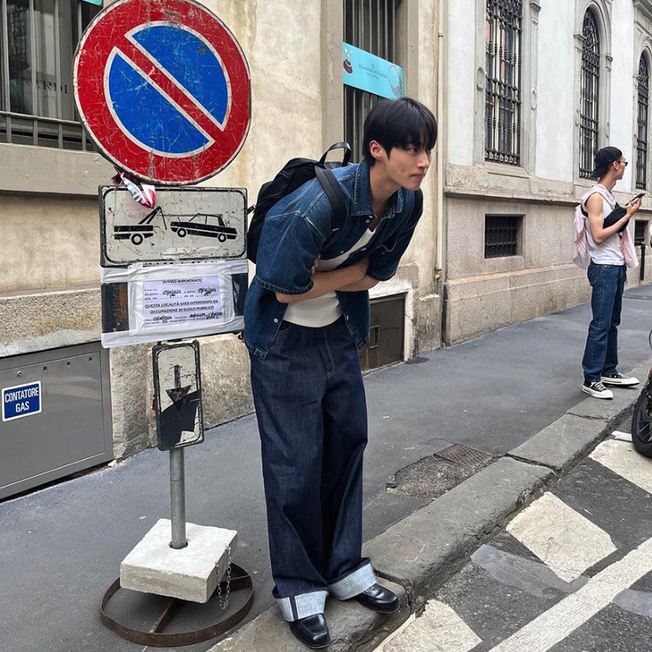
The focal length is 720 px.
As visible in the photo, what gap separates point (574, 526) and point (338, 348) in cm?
189

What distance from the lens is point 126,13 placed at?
2.34 metres

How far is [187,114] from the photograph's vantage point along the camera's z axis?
254 cm

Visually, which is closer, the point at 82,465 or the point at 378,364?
the point at 82,465

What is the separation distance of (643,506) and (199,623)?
8.43 feet

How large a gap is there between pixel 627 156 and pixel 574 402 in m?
10.1

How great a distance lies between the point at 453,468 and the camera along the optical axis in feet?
14.3

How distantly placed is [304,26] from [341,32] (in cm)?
52

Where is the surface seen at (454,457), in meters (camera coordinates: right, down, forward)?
(0.81, 0.83, 4.53)

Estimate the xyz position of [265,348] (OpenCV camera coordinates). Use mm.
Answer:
(-209, 80, 2494)

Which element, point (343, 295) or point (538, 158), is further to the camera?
point (538, 158)

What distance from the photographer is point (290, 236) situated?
2242 millimetres

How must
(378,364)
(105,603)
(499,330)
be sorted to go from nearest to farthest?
(105,603) → (378,364) → (499,330)

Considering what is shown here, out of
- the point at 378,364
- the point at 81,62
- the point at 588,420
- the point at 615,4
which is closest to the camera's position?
the point at 81,62

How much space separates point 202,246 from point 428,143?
905 millimetres

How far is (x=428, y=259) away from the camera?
789 cm

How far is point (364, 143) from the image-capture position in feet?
7.87

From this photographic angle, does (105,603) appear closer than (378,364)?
Yes

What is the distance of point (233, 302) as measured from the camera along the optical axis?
2756 millimetres

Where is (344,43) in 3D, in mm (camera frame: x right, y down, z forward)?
(170, -2650, 6682)

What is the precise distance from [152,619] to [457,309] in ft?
19.7

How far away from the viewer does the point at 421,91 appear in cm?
765

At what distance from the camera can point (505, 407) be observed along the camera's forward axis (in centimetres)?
567
